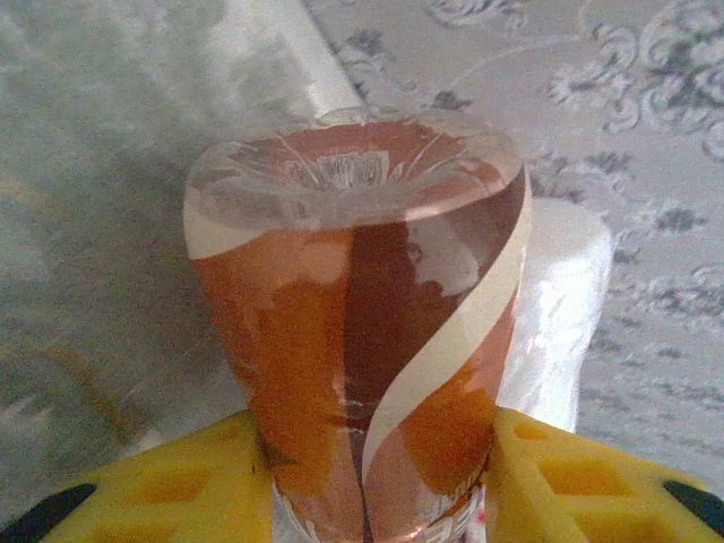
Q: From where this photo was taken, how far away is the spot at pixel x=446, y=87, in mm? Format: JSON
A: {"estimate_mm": 138}
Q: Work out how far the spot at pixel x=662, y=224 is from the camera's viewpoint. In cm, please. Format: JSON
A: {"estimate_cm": 15.2}
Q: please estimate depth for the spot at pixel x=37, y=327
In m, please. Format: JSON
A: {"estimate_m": 0.076}
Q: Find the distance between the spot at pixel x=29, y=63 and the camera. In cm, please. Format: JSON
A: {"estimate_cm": 7.0}
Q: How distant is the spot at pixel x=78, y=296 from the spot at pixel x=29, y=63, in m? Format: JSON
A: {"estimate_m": 0.039}
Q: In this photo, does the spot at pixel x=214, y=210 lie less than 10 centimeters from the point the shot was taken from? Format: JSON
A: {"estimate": true}
